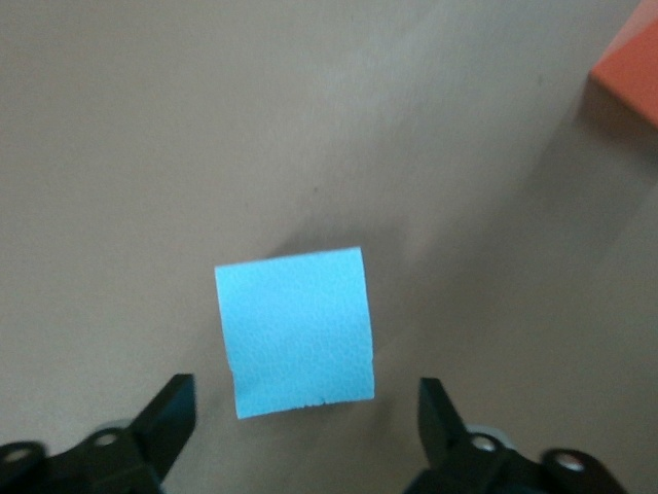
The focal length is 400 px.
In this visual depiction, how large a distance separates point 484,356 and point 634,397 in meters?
0.086

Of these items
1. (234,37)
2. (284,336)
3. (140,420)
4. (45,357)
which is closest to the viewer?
(140,420)

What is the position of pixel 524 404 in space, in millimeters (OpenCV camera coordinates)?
(103, 82, 212)

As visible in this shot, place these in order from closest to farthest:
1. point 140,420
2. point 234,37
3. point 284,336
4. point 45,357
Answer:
1. point 140,420
2. point 284,336
3. point 45,357
4. point 234,37

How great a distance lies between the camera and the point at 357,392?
0.552 ft

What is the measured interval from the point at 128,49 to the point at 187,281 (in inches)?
5.34

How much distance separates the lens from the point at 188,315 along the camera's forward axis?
0.204m

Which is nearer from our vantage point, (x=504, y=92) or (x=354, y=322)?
(x=354, y=322)

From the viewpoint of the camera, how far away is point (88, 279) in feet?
0.670

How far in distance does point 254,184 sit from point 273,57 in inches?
2.96

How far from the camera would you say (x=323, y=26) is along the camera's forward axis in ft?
0.750

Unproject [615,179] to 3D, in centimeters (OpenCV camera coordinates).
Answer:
(16.3, -4.1, 22.8)

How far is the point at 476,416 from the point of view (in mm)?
210

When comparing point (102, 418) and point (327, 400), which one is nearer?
point (327, 400)

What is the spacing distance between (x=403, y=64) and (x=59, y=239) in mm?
211

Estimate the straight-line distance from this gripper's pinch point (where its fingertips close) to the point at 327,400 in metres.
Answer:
0.009

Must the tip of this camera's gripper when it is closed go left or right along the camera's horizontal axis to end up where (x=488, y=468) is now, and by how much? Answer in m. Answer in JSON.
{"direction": "right", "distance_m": 0.049}

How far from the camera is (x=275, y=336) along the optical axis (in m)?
0.165

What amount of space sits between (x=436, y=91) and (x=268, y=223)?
0.122m

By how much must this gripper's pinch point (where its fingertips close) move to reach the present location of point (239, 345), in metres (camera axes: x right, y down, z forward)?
(-0.028, -0.023, 0.001)

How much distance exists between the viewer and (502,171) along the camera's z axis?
225 millimetres

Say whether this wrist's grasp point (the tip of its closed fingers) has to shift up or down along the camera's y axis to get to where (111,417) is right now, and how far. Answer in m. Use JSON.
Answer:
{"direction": "down", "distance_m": 0.022}

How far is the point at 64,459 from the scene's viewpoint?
0.104 m

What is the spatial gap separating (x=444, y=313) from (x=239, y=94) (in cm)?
16.6

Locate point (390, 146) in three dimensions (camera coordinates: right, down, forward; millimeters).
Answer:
(32, -59, 223)

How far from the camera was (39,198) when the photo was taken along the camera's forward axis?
208 mm

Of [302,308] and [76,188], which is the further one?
[76,188]
